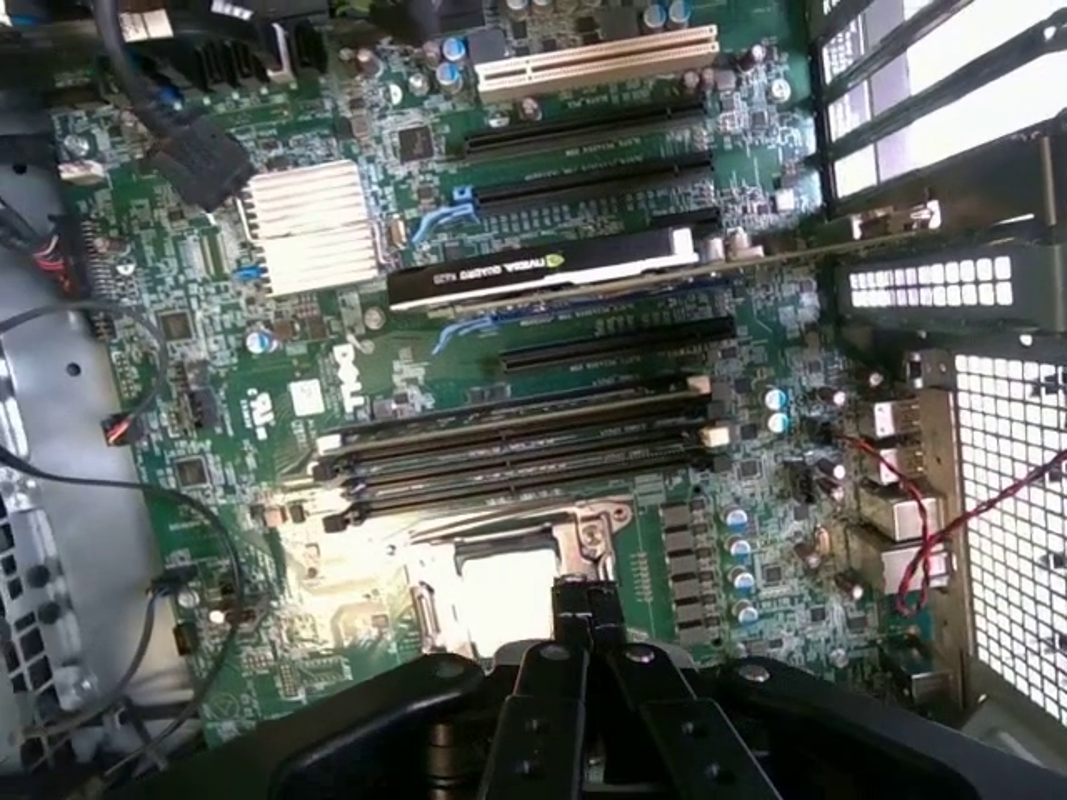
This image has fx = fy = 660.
Question: how wide would u say the finned silver heatsink at x=309, y=220 is
[cm]
Answer: approx. 4.3 centimetres

Question: depth of the green motherboard
[cm]
Answer: approx. 25.8 centimetres

Question: Can you measure the green motherboard at x=260, y=375 to the finned silver heatsink at x=309, y=220 in cm?
Answer: approx. 6.4 centimetres

Question: What's the distance to the finned silver heatsink at x=309, y=220 from the camera position in cm?
Answer: approx. 24.1 centimetres

